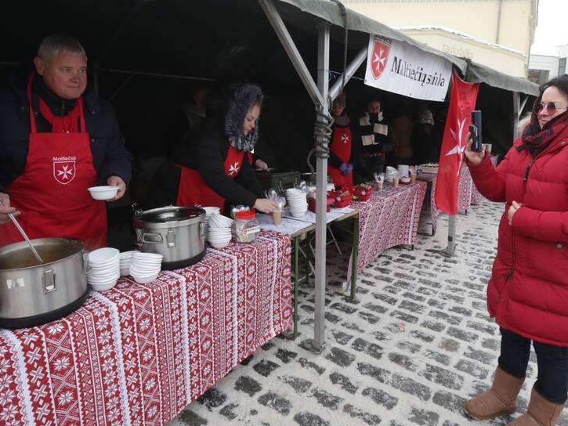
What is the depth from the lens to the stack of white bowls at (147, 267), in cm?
199.3
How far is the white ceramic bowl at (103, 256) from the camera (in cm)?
199.0
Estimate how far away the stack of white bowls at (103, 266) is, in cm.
189.9
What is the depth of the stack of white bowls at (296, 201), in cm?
355.1
